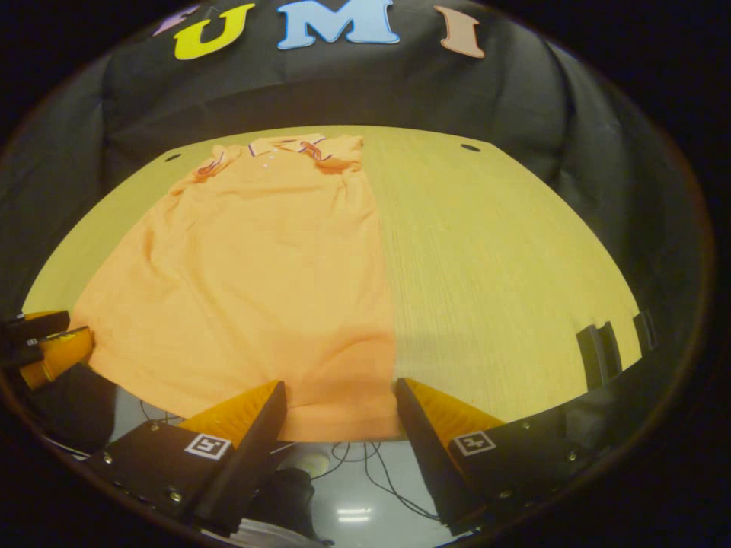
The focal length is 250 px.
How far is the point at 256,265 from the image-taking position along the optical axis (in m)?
0.203

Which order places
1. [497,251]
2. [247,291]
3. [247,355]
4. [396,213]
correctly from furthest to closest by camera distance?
[396,213], [497,251], [247,291], [247,355]

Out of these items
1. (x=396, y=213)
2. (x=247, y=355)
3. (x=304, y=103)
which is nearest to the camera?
(x=247, y=355)

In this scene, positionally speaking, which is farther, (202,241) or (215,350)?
(202,241)

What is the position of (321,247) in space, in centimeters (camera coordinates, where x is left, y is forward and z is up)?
(4.0, 22.2, 2.8)

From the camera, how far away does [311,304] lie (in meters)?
0.180

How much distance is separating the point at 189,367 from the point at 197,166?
1.591 ft

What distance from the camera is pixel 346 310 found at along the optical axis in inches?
7.03

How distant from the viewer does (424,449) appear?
0.270 ft

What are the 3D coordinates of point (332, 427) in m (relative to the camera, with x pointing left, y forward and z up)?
(0.017, 0.121, -0.107)

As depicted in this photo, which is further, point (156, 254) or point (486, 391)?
point (156, 254)

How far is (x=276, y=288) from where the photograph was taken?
18.7 centimetres

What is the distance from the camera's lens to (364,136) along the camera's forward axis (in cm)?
49.9

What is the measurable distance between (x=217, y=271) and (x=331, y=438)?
0.601 feet

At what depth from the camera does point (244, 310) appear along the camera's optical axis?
172mm

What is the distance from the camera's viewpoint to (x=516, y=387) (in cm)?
14.0

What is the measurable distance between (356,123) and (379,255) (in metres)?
0.619

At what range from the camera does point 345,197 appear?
0.286 meters

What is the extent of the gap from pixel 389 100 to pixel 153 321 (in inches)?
30.87

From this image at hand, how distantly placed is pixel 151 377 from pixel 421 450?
0.640 feet

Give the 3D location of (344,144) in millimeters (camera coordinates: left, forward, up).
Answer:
(34, 415, 287)

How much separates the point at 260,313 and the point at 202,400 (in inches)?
3.49

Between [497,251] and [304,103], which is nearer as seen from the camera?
[497,251]
